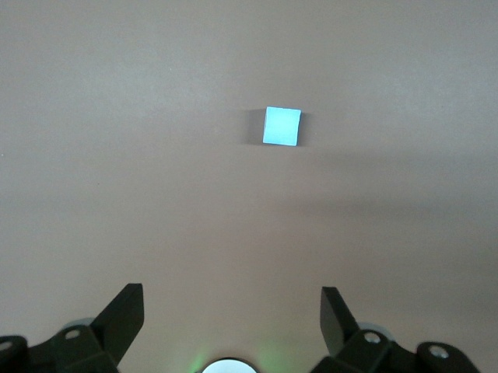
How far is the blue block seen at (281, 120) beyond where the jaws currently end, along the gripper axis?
Along the tool axis, the blue block seen at (281, 120) sits beyond the tool tip by 0.368 m.
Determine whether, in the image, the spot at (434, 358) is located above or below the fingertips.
In the image, the spot at (434, 358) is below the fingertips.
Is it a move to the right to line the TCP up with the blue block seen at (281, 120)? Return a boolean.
True
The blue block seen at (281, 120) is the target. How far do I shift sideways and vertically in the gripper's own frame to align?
In gripper coordinates, pointing the fingers straight at the blue block seen at (281, 120) calls for a shift of 0.061 m right and 0.149 m up.
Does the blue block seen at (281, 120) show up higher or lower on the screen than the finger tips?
In the picture, the blue block seen at (281, 120) appears higher than the finger tips.
